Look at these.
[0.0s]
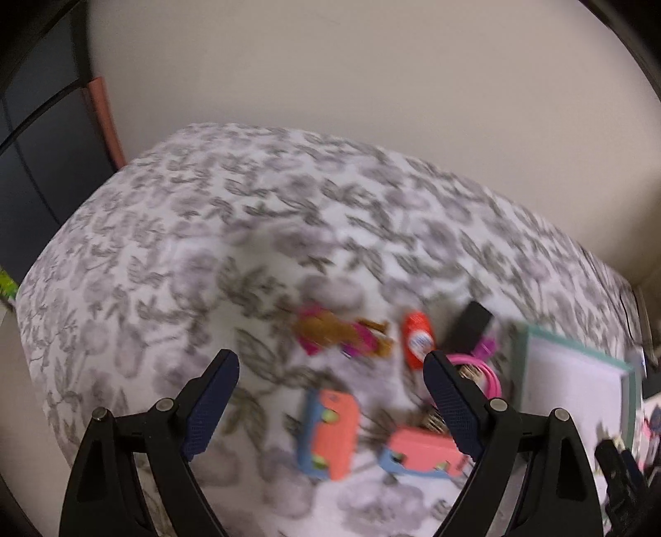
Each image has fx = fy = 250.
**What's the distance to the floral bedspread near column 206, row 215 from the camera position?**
316 mm.

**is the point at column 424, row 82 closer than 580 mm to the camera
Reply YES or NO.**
YES.

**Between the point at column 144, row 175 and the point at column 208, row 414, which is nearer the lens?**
The point at column 208, row 414.

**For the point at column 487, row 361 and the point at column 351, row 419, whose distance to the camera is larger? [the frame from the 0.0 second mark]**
The point at column 487, row 361.

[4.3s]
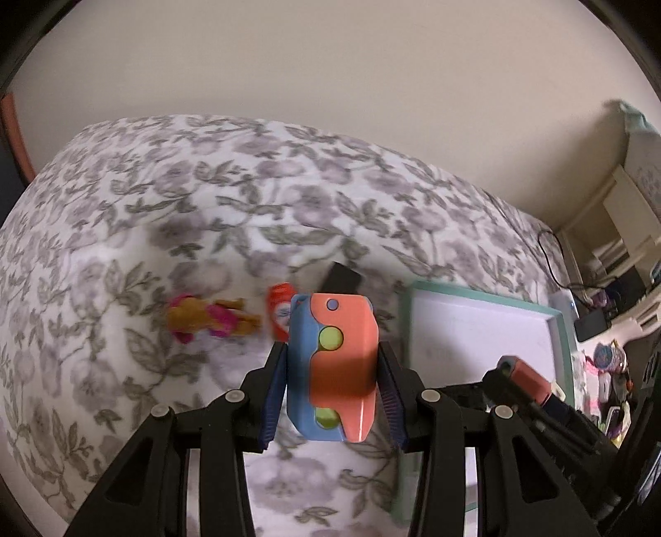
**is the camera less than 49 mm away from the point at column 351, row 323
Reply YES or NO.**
NO.

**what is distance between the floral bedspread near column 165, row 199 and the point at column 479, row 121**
527 mm.

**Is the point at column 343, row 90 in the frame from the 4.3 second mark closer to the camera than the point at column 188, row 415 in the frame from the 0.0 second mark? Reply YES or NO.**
NO.

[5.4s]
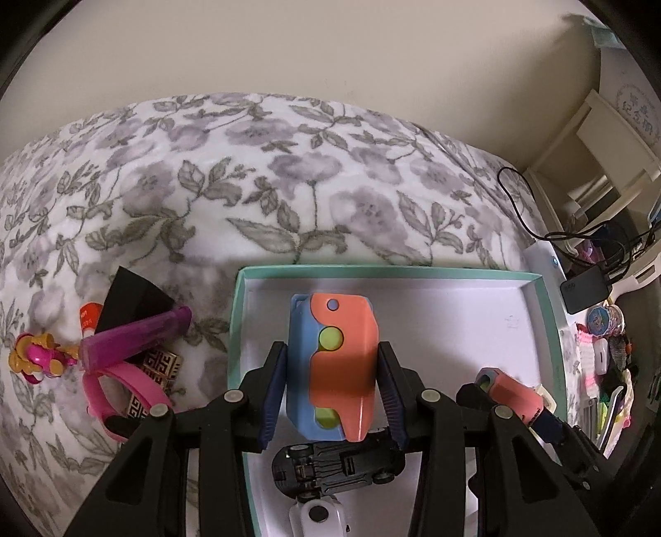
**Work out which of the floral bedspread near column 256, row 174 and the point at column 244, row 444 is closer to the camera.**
The point at column 244, row 444.

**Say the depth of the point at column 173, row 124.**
220 mm.

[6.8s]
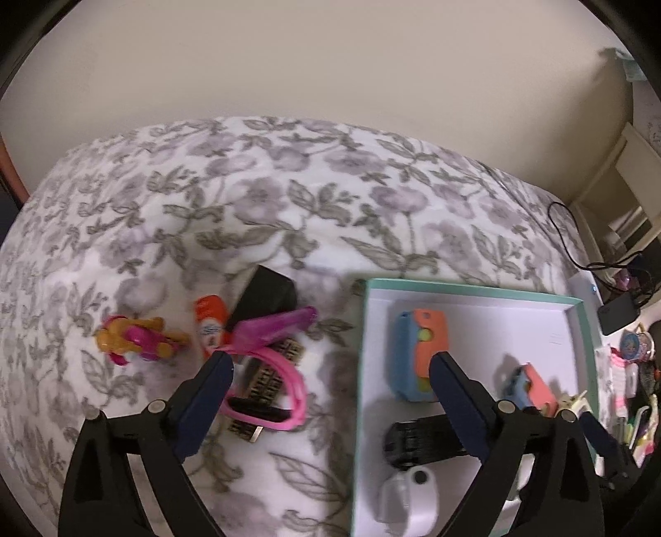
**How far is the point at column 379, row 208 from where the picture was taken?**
257 mm.

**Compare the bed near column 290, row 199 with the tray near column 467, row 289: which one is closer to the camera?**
The tray.

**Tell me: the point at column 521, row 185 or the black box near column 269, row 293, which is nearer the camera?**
The black box near column 269, row 293.

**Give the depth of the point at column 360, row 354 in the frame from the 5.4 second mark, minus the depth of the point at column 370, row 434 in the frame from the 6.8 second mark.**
-50 mm.

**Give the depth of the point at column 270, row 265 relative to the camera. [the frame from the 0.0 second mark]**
268 mm.

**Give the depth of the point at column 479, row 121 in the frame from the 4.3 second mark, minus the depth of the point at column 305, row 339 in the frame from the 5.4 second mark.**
228 mm.

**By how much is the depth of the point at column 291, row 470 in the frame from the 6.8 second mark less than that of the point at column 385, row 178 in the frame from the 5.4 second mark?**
97 mm.

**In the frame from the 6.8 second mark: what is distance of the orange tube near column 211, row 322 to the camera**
168 mm.

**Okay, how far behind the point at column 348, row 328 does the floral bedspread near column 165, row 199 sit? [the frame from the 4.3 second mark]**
157 mm.

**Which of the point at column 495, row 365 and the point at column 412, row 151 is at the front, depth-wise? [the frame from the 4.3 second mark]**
The point at column 495, row 365.

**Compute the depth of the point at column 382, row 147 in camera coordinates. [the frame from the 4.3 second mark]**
396 mm.

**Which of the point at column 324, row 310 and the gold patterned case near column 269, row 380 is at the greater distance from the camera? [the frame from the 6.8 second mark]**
The point at column 324, row 310.

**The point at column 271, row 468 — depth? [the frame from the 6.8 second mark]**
141 mm.

